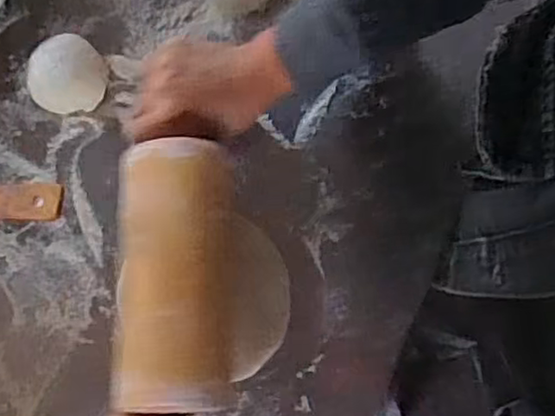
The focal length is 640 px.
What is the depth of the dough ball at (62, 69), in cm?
52.9
